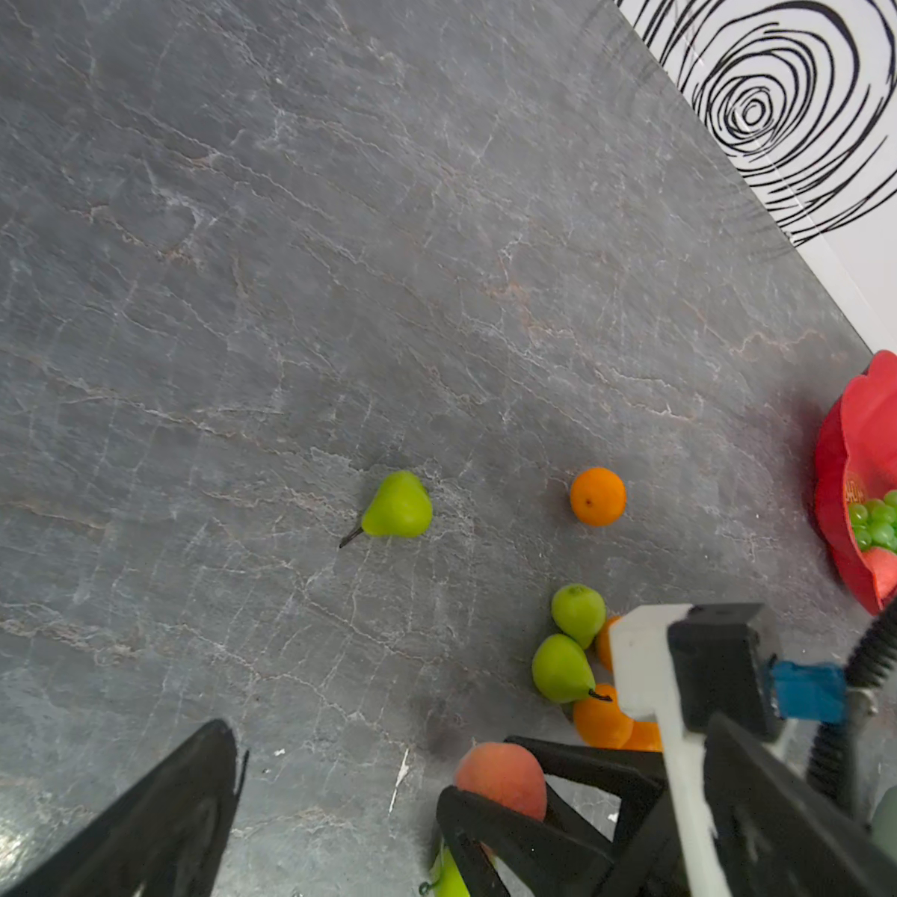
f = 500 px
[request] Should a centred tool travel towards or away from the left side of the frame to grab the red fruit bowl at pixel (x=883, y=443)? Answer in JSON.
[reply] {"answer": "away from"}
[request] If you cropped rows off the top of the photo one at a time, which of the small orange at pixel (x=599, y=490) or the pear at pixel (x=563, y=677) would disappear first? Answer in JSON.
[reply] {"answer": "the small orange"}
